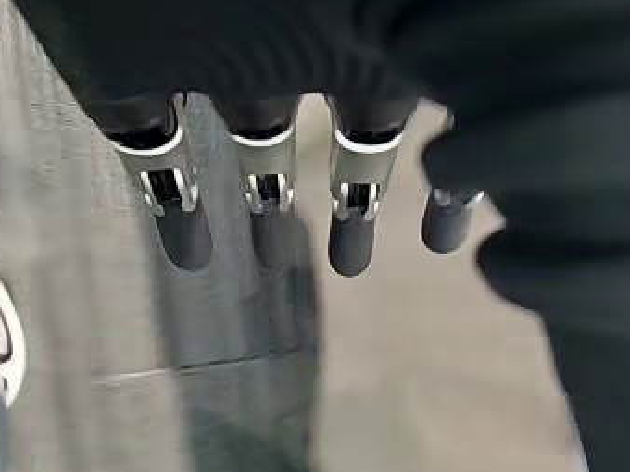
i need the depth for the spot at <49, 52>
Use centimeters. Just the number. 8.6
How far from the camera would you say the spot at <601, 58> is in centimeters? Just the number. 5.1
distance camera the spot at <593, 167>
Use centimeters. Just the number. 5.3
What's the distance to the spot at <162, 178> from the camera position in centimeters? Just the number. 13.8
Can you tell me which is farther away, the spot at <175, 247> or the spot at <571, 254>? spot at <175, 247>
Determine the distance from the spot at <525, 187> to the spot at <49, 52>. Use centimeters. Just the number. 7.0
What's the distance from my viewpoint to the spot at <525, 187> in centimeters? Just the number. 5.9
